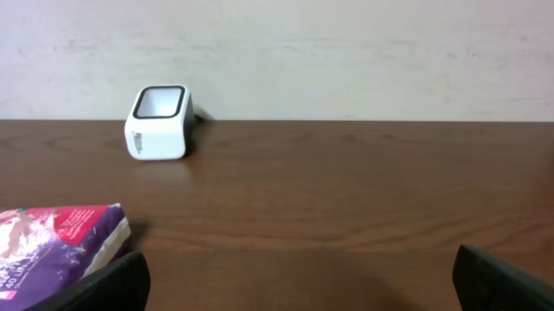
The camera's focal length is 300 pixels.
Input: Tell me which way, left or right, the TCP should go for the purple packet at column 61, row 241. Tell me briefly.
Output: Easy: left.
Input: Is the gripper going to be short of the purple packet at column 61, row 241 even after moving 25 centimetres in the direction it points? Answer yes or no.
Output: No.
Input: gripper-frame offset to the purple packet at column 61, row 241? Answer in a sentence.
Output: You'd move 19.6 centimetres left, 8.9 centimetres down and 12.7 centimetres forward.
